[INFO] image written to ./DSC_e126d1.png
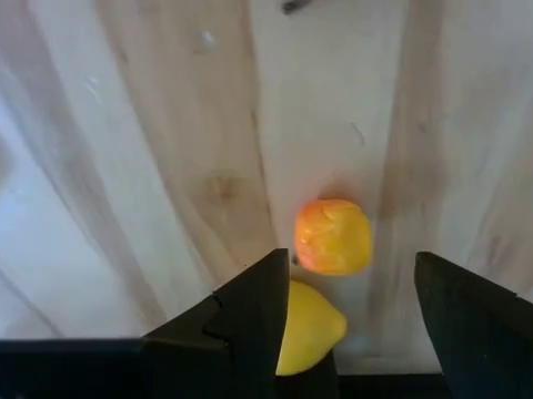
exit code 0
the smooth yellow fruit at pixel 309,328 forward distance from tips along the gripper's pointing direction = 4.0 cm
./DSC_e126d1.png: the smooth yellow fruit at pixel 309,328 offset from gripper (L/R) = 1.6 cm left
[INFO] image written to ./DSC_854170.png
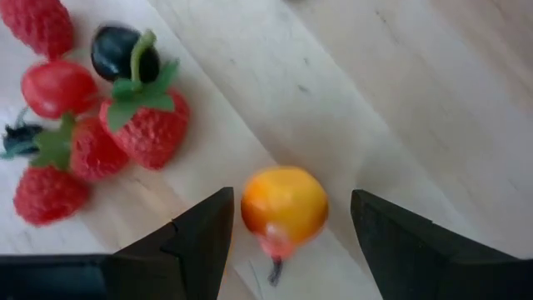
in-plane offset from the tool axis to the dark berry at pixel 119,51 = 6.7 cm left; 5.7 cm up
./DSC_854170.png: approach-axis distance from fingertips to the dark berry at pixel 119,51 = 1.2 cm
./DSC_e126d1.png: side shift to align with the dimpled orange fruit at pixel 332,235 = 0.6 cm left
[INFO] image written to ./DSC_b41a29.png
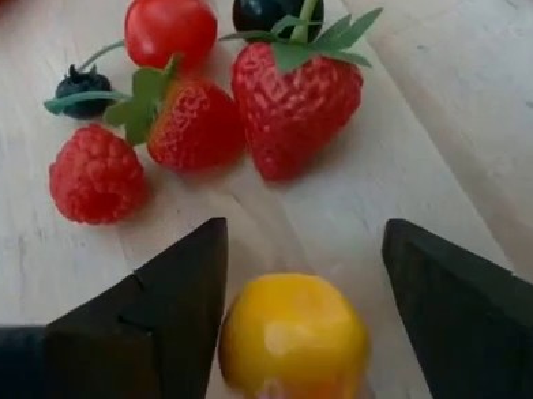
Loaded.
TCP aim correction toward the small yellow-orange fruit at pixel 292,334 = 0.6 cm left; 0.1 cm down
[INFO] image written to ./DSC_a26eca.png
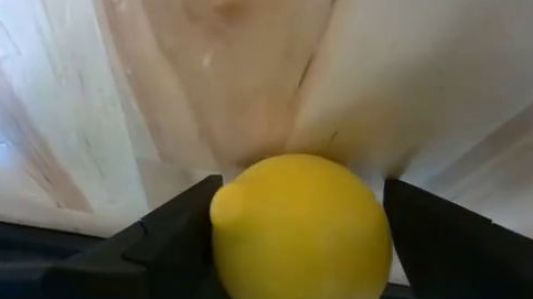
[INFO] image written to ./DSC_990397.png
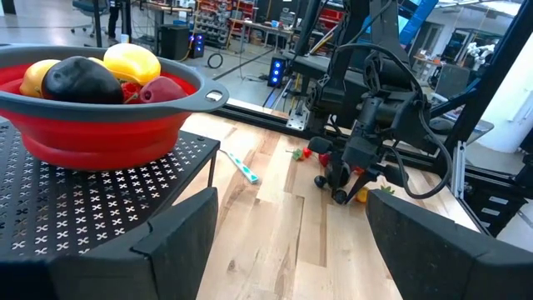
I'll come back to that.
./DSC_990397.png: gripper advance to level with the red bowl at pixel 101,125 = 8.8 cm
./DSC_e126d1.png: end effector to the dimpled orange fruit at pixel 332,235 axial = 2.2 cm
